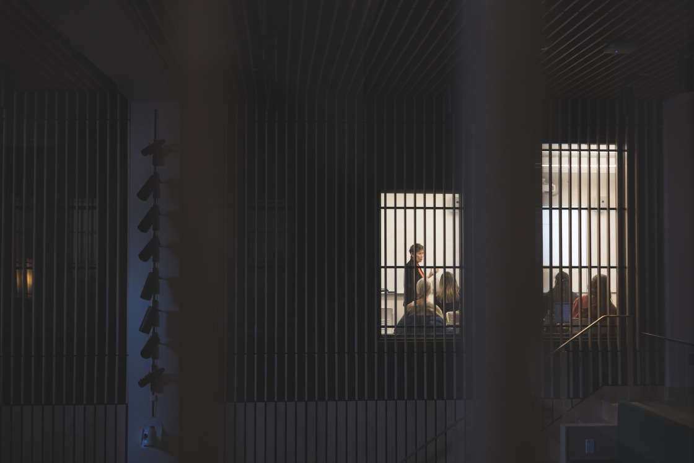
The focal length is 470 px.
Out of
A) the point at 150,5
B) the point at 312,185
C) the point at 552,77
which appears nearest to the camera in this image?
the point at 150,5

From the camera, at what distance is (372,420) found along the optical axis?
4207 millimetres

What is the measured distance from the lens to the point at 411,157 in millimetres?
4359

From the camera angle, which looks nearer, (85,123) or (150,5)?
(150,5)

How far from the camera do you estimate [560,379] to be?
13.6 ft

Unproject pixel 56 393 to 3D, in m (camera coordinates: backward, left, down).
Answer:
(-4.03, 2.49, 1.39)

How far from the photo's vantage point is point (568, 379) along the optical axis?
426 cm

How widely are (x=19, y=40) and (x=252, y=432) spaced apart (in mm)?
3423

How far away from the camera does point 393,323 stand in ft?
14.1

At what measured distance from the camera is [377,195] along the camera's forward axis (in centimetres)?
432

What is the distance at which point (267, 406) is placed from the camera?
4.12 metres

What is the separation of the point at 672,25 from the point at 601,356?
286cm

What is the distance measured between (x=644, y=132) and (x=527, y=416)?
4741 millimetres

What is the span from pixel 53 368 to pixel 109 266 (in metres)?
0.97

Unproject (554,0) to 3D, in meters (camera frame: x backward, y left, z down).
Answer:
(-2.55, -1.13, -1.25)

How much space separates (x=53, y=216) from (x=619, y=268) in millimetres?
5134

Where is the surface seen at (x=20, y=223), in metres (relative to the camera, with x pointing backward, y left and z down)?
(-4.09, 2.83, -0.07)

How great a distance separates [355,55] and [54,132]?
9.05 ft

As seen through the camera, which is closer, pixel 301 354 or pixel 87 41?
pixel 87 41

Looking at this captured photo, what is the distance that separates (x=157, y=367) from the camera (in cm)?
380

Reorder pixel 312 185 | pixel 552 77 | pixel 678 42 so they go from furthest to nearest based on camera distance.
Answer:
pixel 312 185, pixel 552 77, pixel 678 42

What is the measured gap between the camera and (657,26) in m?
2.85

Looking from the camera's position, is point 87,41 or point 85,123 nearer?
point 87,41
